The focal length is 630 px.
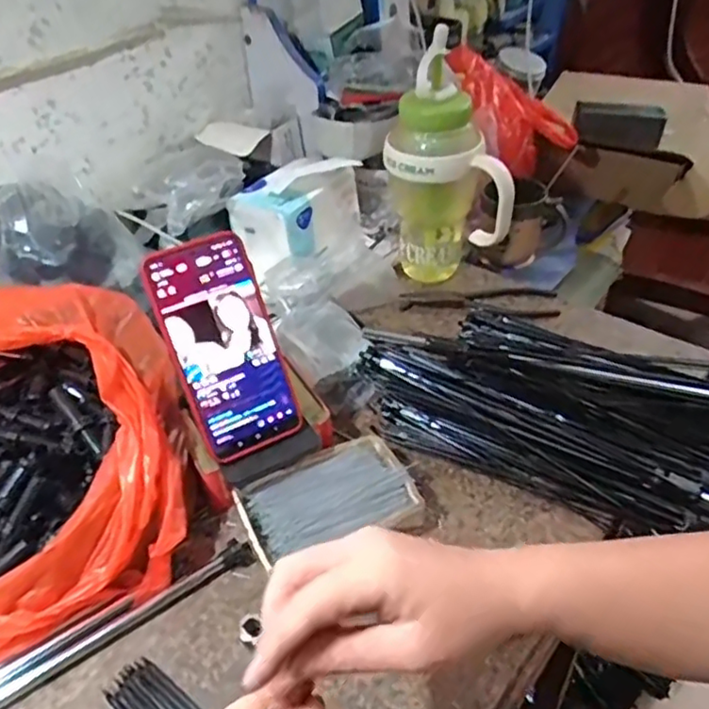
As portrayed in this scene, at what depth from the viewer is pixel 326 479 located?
50.4 cm

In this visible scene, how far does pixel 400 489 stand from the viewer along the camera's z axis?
499 mm

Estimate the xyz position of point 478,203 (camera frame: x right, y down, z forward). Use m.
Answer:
(0.175, -0.213, 0.892)

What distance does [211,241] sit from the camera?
472mm

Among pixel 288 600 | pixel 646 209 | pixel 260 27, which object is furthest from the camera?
pixel 646 209

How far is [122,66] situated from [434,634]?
2.369ft

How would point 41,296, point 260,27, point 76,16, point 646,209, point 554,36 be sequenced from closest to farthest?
point 41,296
point 76,16
point 260,27
point 646,209
point 554,36

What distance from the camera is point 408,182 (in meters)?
0.673

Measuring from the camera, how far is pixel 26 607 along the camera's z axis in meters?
0.419

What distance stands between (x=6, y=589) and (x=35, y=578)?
0.87 inches

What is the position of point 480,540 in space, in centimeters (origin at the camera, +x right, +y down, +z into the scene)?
(9.9, 14.7, 50.1)

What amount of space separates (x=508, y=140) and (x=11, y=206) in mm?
669

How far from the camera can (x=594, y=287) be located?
55.97 inches

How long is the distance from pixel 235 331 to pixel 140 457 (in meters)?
0.114

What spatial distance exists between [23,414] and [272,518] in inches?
9.10

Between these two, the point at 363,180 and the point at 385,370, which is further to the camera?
the point at 363,180

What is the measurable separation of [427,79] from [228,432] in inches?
15.57

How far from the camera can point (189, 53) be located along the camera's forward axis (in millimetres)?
807

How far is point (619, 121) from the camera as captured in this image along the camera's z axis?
3.034 ft

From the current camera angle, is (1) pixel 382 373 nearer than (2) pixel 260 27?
Yes

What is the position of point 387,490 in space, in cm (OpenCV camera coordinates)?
(2.6, 10.7, 49.9)

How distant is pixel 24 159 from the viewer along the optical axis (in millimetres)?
693

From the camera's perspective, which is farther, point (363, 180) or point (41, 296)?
point (363, 180)
